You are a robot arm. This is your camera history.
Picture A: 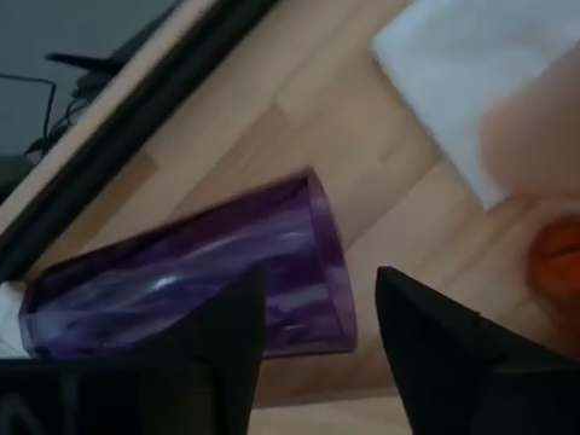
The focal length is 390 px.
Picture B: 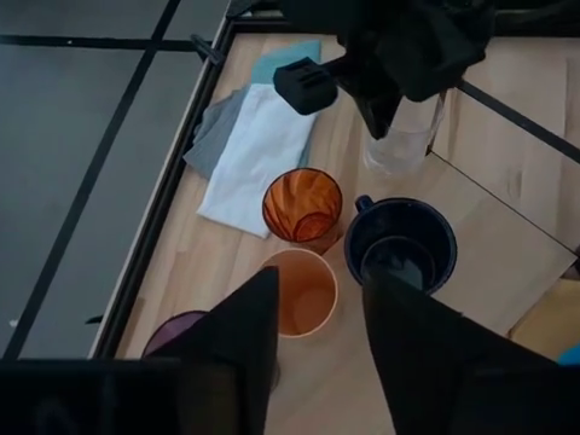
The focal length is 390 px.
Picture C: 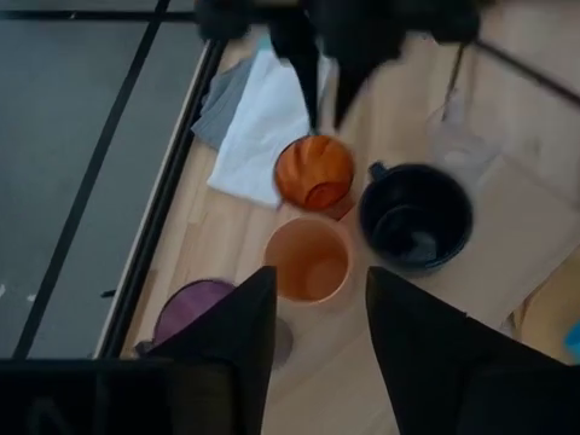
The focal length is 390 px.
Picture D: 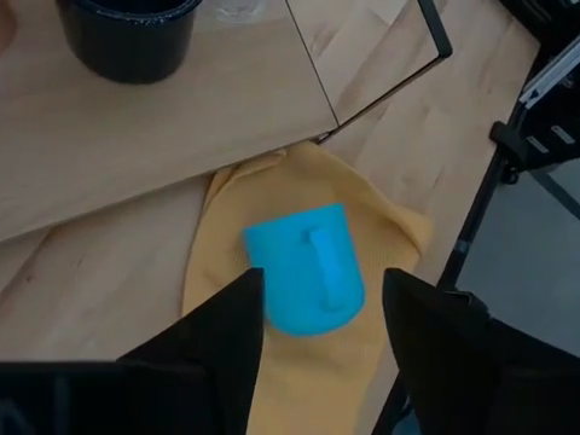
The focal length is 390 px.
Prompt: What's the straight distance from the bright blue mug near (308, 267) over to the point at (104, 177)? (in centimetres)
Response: about 16.1 centimeters

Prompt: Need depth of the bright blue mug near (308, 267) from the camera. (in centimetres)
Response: about 28.1 centimeters

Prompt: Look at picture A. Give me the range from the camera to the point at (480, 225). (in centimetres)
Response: about 22.1 centimeters

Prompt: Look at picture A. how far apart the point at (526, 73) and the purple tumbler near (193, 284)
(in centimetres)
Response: about 19.9 centimeters

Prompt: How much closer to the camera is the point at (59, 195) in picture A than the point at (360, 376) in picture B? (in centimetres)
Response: 17.7 centimeters

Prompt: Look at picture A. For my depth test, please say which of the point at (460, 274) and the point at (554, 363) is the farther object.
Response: the point at (460, 274)

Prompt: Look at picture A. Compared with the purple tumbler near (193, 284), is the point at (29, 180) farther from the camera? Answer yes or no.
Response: yes

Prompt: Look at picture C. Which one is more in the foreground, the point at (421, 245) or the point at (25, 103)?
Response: the point at (421, 245)

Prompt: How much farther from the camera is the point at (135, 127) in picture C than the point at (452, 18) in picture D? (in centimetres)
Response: 131.6 centimeters

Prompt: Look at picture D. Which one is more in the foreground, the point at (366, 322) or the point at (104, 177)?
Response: the point at (104, 177)

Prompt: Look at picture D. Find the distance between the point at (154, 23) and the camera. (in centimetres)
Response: about 22.4 centimeters

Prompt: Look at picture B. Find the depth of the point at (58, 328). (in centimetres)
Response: about 156.0 centimeters

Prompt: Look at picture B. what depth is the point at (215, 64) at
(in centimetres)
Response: about 66.6 centimeters

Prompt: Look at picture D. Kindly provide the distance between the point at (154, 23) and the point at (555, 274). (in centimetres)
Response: about 210.1 centimeters

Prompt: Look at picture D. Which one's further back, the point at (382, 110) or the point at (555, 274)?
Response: the point at (555, 274)

